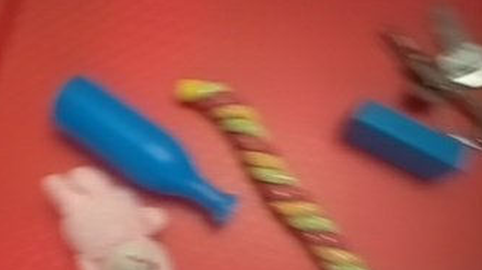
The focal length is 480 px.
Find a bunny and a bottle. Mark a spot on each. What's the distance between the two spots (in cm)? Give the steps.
Bunny: at (126, 259), depth: about 22.5 cm
Bottle: at (135, 145), depth: about 24.0 cm
Difference across the image: about 5.5 cm
Depth difference = 24.0 - 22.5 = 1.5 cm
Total distance = sqrt(difference across the image^2 + depth difference^2) = sqrt(5.5^2 + 1.5^2) = 5.7 cm
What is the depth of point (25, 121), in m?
0.27
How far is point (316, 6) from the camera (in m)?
0.29
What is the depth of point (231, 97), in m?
0.26
